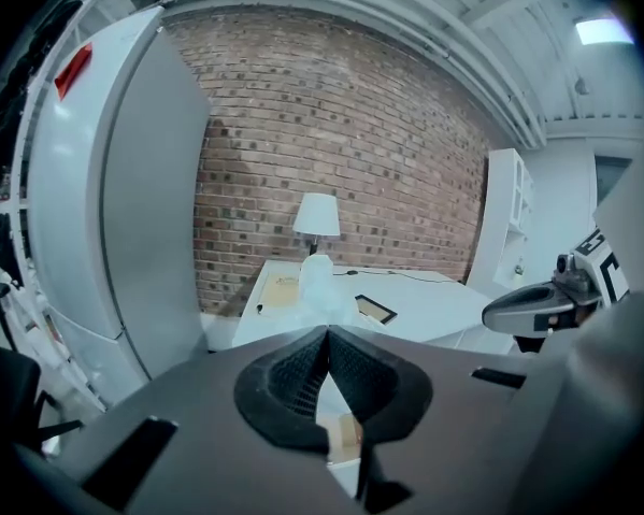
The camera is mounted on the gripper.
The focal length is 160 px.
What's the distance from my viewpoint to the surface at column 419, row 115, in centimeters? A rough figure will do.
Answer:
78 centimeters
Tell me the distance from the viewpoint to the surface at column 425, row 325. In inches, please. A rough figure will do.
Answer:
18 inches
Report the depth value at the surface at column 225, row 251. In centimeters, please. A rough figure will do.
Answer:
79 centimeters
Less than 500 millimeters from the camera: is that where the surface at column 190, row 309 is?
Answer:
no
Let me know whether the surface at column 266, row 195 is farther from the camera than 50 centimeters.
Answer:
yes
